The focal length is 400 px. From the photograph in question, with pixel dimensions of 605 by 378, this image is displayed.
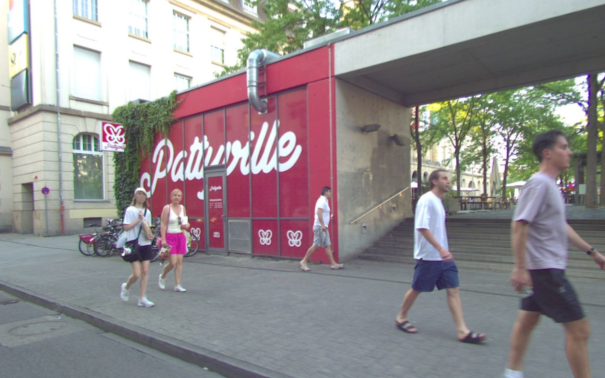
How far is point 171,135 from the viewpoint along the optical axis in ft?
44.3

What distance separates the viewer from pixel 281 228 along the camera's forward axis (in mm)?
10273

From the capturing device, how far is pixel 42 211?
22.9 m

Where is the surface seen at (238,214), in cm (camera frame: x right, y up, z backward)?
(-179, -70, -1129)

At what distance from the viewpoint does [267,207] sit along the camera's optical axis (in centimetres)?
1062

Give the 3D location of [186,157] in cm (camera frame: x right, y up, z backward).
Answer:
(-371, 96, -1288)

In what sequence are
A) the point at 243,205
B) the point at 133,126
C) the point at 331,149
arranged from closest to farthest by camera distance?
the point at 331,149, the point at 243,205, the point at 133,126

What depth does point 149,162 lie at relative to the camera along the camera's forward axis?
1432cm

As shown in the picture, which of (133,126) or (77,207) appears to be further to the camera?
(77,207)

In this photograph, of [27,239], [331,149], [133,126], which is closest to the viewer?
[331,149]

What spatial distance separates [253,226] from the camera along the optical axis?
10.9m

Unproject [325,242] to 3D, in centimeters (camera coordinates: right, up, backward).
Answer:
(50, -109, -848)

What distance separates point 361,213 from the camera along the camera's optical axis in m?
9.84

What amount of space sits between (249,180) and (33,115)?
1937cm

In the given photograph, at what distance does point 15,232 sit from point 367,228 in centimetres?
2572

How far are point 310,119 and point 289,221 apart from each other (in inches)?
98.2

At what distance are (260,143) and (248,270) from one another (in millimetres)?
3472

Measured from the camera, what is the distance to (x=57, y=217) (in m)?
23.1

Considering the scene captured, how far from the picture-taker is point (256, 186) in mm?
10847

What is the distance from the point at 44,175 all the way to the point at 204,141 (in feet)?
51.2

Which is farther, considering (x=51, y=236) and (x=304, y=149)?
(x=51, y=236)

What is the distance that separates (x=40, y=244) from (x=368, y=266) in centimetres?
1761

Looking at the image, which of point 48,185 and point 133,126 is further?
point 48,185
